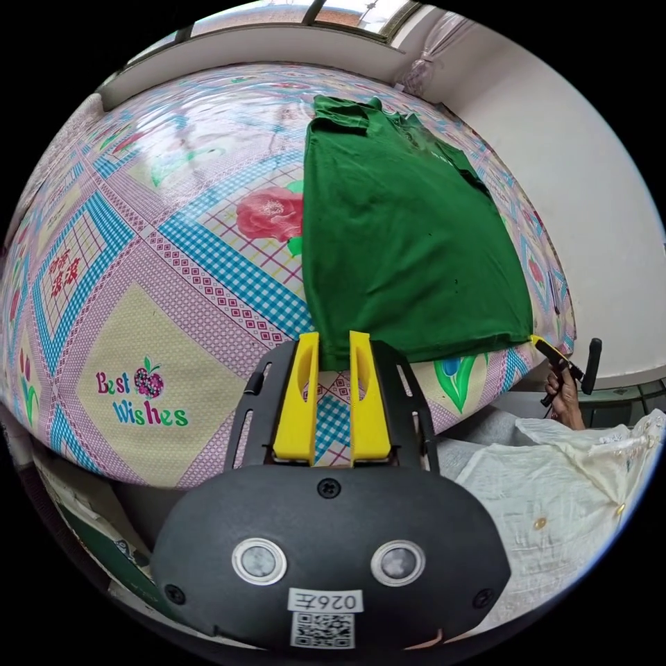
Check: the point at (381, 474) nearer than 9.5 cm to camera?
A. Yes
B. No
A
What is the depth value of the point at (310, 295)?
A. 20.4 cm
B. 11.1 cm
A
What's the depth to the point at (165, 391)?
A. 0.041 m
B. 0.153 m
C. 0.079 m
B
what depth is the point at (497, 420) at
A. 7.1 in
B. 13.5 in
B
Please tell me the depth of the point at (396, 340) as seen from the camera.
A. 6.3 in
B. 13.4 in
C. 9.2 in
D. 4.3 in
C
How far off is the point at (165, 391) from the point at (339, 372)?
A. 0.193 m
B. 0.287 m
A
